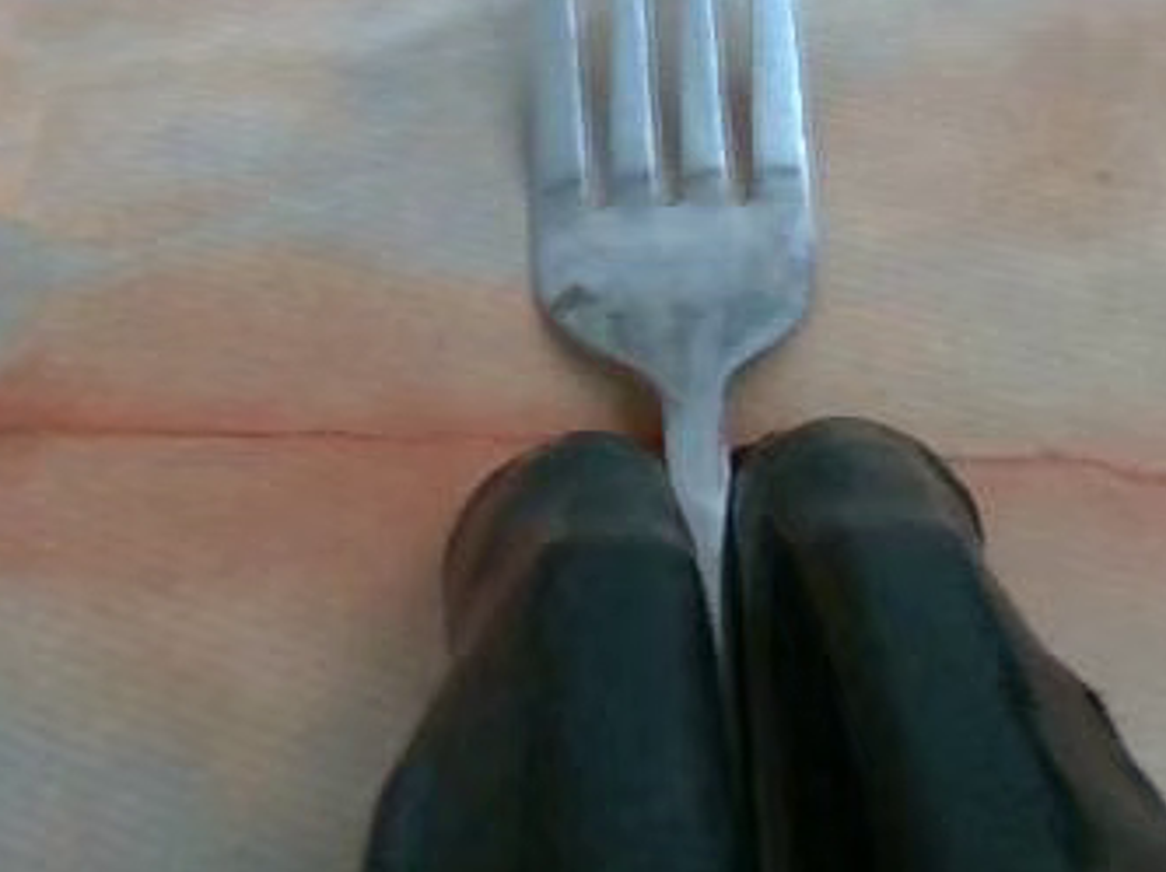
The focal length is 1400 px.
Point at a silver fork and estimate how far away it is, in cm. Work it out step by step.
Pixel: (670, 267)
Edge pixels: (534, 230), (810, 213)
Apparent size = sqrt((810 - 534)^2 + (230 - 213)^2) = 277 px
Actual size: about 2.5 cm
Depth = focal length * actual size / apparent size = 1400 * 2.5 / 277 = 12.6 cm
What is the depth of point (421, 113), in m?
0.136
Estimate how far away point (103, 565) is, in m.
0.112
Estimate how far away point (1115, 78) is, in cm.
13.2
